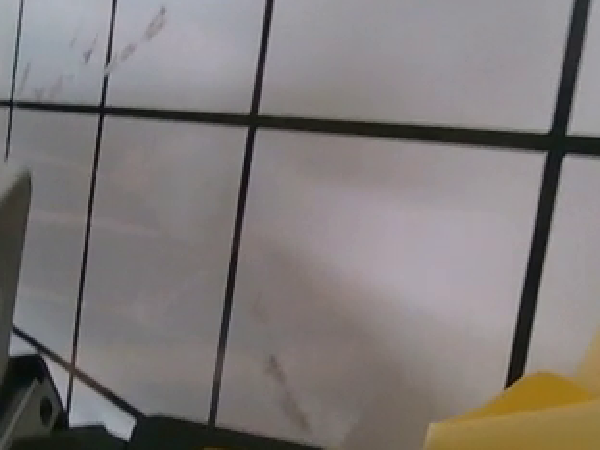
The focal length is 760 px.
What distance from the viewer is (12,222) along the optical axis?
0.337ft

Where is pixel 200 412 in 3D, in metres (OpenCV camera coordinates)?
(-0.029, 0.056, 0.228)

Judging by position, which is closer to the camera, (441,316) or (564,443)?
(564,443)

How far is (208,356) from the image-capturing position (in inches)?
8.91

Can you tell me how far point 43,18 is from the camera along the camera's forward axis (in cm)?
35.0

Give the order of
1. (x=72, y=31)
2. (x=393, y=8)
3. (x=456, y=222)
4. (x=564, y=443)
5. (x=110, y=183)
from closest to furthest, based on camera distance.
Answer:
(x=564, y=443)
(x=456, y=222)
(x=393, y=8)
(x=110, y=183)
(x=72, y=31)

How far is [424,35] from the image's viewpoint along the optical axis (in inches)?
6.62

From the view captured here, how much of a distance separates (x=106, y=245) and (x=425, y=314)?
158mm

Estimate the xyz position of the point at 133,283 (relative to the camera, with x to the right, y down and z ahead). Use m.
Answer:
(-0.056, 0.021, 0.266)

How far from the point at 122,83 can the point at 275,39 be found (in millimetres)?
93

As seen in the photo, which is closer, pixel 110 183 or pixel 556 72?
pixel 556 72

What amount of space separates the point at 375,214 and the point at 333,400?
46 millimetres

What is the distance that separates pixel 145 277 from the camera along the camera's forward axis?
26.1 cm

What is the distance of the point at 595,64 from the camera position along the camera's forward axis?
13.4 centimetres

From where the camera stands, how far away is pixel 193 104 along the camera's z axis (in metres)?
0.243

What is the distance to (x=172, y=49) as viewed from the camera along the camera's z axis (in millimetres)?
257

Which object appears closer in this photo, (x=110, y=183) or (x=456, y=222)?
(x=456, y=222)

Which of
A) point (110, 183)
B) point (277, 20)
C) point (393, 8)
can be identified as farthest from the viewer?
point (110, 183)

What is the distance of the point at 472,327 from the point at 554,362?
0.067ft

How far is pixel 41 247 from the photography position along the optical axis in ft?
1.096

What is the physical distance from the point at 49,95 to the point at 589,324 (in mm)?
271

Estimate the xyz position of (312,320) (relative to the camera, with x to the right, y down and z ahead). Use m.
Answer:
(0.003, 0.024, 0.190)

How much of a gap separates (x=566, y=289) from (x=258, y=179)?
102mm
